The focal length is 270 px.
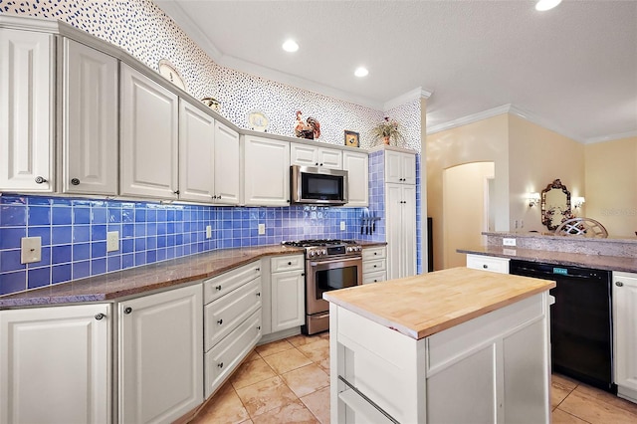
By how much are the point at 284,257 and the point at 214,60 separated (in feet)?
7.48

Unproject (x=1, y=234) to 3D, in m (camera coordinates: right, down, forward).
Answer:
(-1.49, 0.11, 1.26)

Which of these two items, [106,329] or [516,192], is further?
[516,192]

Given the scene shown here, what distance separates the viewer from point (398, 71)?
3.28 metres

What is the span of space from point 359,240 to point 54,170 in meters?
3.21

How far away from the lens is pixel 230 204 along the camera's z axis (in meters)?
2.67

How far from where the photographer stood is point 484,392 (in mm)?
1123

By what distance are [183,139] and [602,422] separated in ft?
10.9

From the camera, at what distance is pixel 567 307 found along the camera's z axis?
2049 mm

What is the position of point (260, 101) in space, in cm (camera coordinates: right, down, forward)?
(-72, -136, 328)

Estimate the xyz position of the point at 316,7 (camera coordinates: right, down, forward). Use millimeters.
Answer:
(-21, -1734, 2266)

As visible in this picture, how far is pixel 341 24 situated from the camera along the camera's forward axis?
8.11 ft

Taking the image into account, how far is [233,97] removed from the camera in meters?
3.11

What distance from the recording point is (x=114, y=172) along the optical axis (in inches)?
58.1

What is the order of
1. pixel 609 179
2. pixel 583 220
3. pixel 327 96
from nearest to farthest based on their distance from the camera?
pixel 583 220, pixel 327 96, pixel 609 179

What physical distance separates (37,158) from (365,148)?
137 inches

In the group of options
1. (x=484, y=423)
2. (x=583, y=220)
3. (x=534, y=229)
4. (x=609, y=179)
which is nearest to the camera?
(x=484, y=423)

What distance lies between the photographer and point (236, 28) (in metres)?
2.54

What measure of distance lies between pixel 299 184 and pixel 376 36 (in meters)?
1.70

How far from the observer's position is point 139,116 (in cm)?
162

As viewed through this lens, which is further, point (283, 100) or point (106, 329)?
point (283, 100)

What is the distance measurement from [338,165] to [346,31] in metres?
1.46
